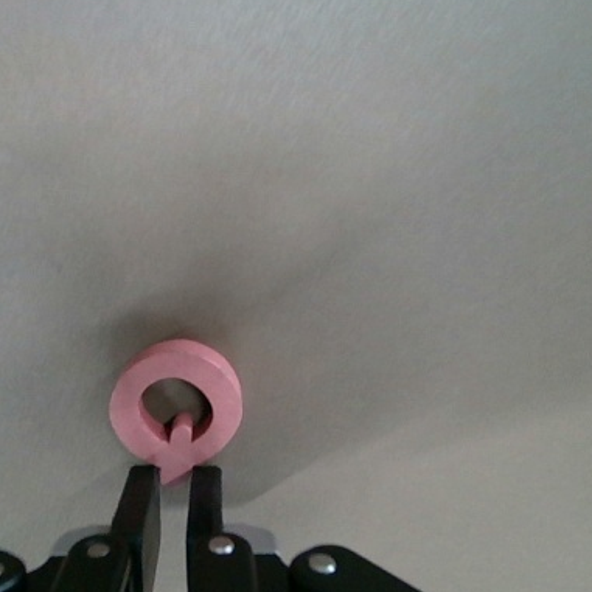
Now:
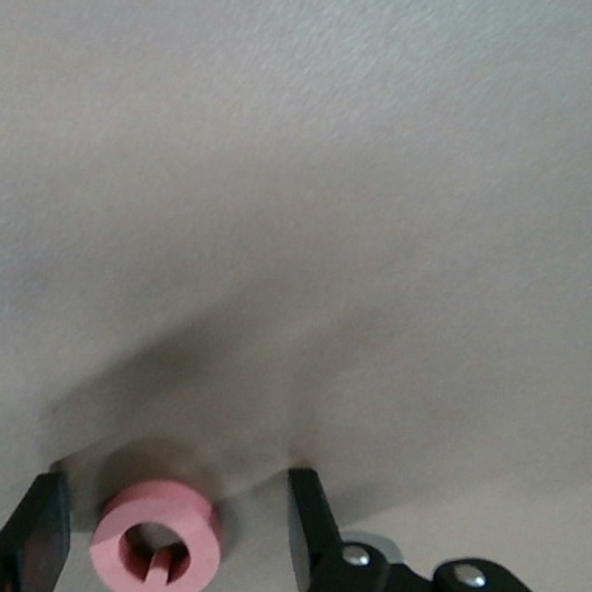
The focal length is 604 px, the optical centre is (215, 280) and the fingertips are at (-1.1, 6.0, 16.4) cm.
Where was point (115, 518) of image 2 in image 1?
[130, 379]
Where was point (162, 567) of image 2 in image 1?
[185, 426]
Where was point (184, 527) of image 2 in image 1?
[202, 380]
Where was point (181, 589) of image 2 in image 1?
[207, 444]
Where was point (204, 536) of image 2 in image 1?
[223, 387]
